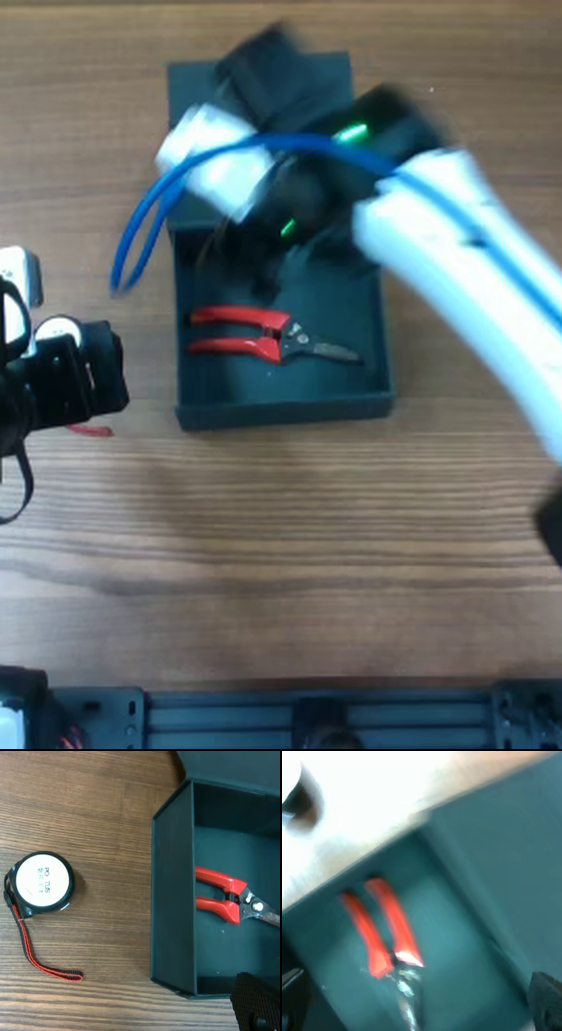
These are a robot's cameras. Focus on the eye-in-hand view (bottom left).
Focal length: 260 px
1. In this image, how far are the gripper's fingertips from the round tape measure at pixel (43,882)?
5.6 inches
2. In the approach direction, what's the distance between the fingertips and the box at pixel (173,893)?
5.5 inches
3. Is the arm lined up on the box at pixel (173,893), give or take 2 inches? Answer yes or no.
No
